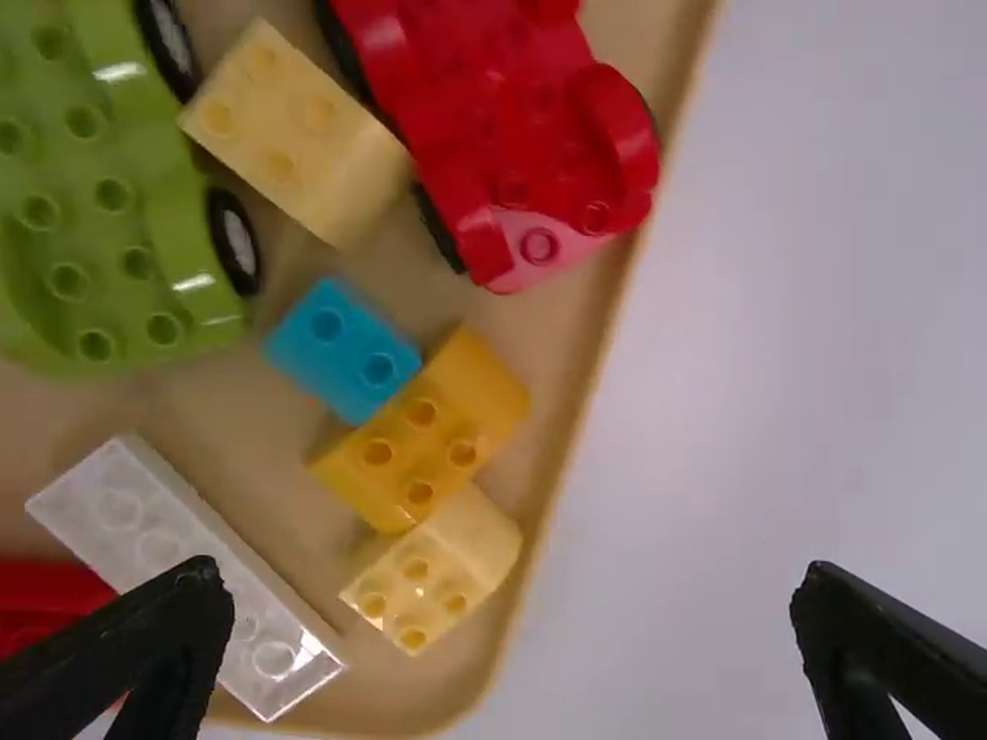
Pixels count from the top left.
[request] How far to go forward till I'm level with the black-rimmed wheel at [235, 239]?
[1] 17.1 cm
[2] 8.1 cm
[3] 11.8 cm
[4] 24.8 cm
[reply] 2
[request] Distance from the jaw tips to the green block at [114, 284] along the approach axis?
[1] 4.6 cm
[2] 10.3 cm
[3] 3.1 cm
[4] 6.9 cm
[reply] 4
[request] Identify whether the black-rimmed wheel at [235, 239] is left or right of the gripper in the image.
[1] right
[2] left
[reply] 2
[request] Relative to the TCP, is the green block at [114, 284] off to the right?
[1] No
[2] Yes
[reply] 1
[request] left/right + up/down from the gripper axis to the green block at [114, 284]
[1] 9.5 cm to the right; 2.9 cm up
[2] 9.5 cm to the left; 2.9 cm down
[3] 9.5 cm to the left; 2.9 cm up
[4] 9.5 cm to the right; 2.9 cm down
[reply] 3
